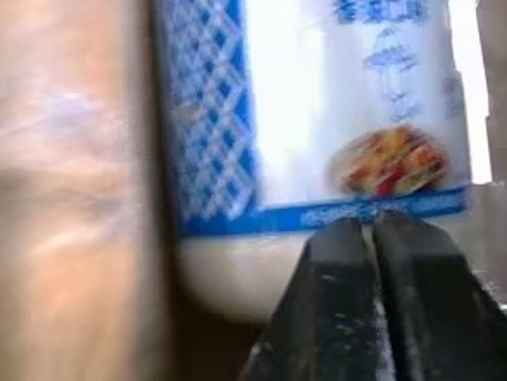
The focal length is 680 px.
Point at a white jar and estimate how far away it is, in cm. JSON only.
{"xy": [316, 102], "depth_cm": 10.8}
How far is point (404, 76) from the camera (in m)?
0.11
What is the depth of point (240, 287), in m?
0.10
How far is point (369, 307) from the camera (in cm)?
7.0
